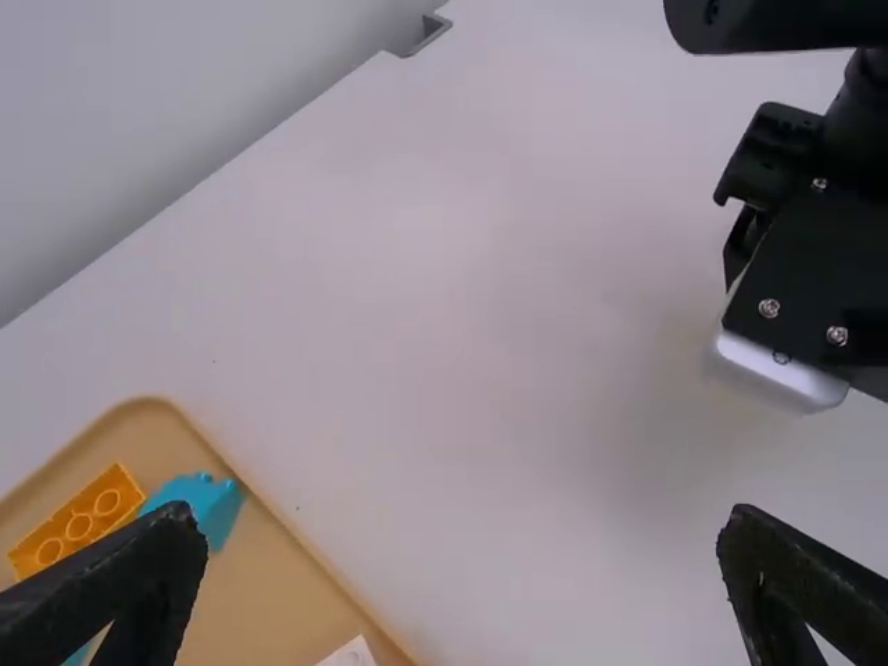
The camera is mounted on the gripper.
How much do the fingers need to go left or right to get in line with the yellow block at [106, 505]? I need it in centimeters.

Probably 18.3 centimeters left.

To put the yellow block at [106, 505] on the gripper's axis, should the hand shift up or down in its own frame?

Move down.

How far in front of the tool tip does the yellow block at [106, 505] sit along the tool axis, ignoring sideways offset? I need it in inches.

Roughly 5.6 inches.

